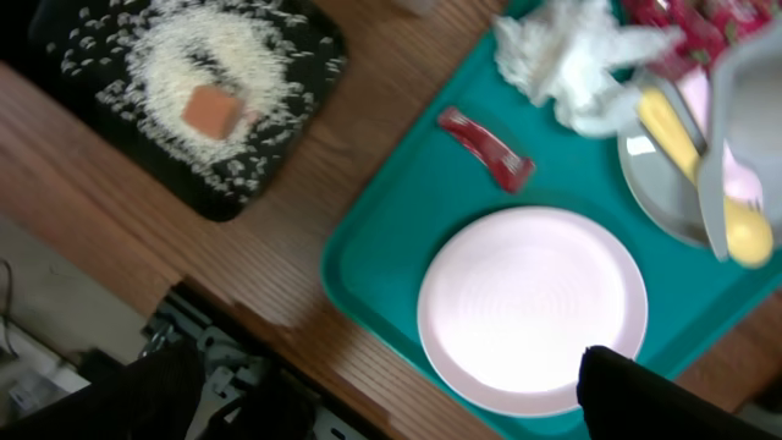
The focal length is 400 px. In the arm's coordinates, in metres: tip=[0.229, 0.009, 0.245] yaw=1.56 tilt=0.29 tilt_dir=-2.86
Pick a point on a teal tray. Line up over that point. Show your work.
Teal tray: at (433, 190)
Spot straight below the gripper: (416, 208)
Offset right in the picture ≈ 0.014 m
Offset up in the picture ≈ 0.016 m
Picture right, in the arm's axes = (cos(yaw), sin(yaw)) = (cos(1.56), sin(1.56)) = (0.011, 1.000)
Picture up, in the arm's axes = (-sin(yaw), cos(yaw)) = (-1.000, 0.011)
Move = offset right × picture right + offset up × picture up = 0.014 × (0.011, 1.000) + 0.016 × (-1.000, 0.011) = (-0.016, 0.014) m
New position = tip + move = (0.229, 0.009) + (-0.016, 0.014) = (0.213, 0.023) m
Length of the move = √((-0.016)² + 0.014²) = 0.021 m
Lined up to begin with (within 0.02 m)? 0.021 ≥ 0.02, so no
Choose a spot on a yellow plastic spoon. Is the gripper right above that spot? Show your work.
Yellow plastic spoon: at (748, 227)
Spot straight below the gripper: (416, 208)
Offset right in the picture ≈ 0.250 m
Offset up in the picture ≈ -0.003 m
Picture right, in the arm's axes = (cos(yaw), sin(yaw)) = (cos(1.56), sin(1.56)) = (0.011, 1.000)
Picture up, in the arm's axes = (-sin(yaw), cos(yaw)) = (-1.000, 0.011)
Move = offset right × picture right + offset up × picture up = 0.250 × (0.011, 1.000) + (-0.003) × (-1.000, 0.011) = (0.006, 0.250) m
New position = tip + move = (0.229, 0.009) + (0.006, 0.250) = (0.235, 0.259) m
Length of the move = √(0.006² + 0.250²) = 0.250 m
Lined up (within 0.02 m)? 0.250 ≥ 0.02, so no
